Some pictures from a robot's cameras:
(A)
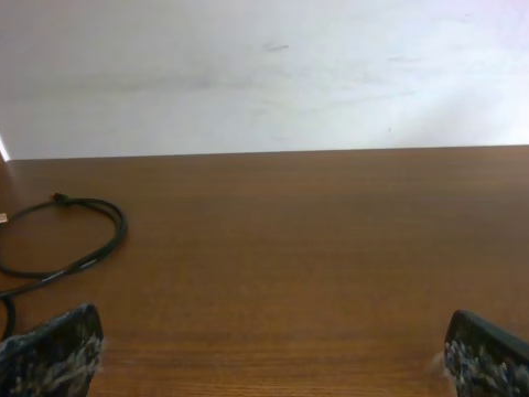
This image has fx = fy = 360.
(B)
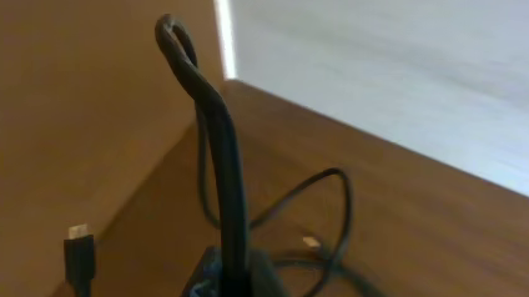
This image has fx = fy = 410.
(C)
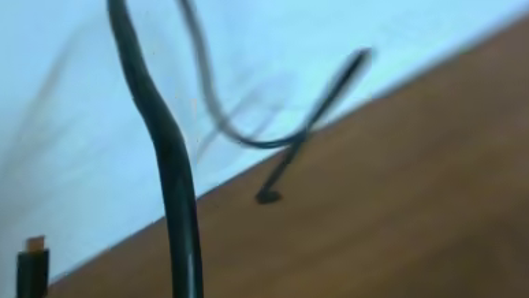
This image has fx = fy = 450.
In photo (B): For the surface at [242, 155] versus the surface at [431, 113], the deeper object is the surface at [242, 155].
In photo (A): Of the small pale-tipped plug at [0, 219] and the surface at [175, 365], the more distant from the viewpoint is the small pale-tipped plug at [0, 219].
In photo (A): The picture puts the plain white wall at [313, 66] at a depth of fifty-five centimetres.
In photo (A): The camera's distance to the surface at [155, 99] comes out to sixty-one centimetres.
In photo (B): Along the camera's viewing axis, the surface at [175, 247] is forty-four centimetres out.
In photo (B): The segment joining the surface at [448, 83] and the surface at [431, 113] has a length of five centimetres.
